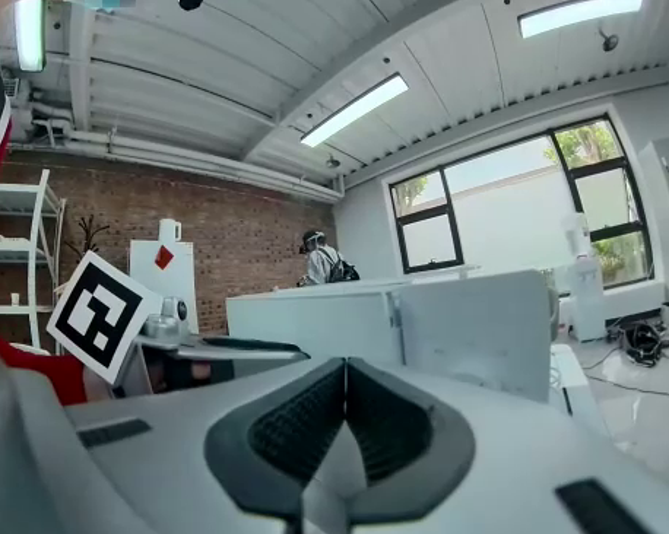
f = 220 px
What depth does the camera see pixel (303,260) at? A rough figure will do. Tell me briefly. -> Relative to the camera, pixel (303,260) sits at a depth of 3.4m.
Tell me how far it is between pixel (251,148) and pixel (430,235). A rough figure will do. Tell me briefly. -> The 3D distance between pixel (251,148) and pixel (430,235) comes to 2.7m.
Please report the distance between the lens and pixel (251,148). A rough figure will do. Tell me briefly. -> The range from the camera to pixel (251,148) is 2.3m.
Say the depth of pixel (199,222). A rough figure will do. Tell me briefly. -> The estimated depth of pixel (199,222) from the camera is 2.3m.
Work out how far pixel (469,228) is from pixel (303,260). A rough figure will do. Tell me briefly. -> The estimated distance from pixel (303,260) to pixel (469,228) is 2.5m.
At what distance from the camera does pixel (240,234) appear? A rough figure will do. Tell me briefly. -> The camera is separated from pixel (240,234) by 2.7m.
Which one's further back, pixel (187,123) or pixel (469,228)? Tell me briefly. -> From the camera's viewpoint, the farther of pixel (187,123) and pixel (469,228) is pixel (469,228).
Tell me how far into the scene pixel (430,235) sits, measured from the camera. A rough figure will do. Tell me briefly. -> The estimated depth of pixel (430,235) from the camera is 3.1m.
